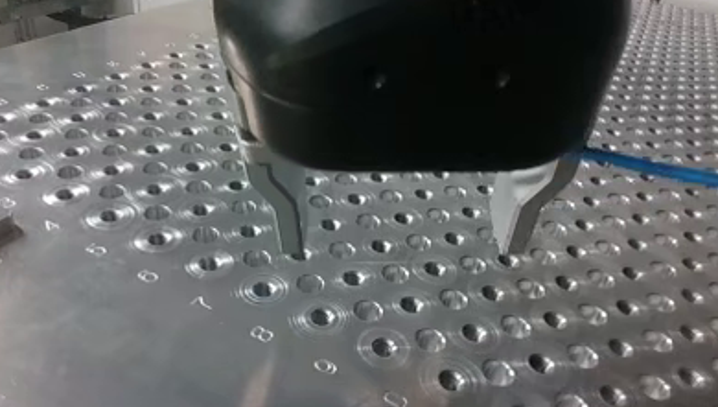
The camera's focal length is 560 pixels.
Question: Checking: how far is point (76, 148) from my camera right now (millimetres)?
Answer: 215mm

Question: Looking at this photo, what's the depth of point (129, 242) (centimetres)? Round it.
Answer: 18cm

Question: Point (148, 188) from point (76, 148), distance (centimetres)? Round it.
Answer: 4cm

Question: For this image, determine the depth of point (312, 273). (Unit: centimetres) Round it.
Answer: 17cm

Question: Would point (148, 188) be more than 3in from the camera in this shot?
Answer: yes

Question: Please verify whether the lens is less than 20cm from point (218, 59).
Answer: no

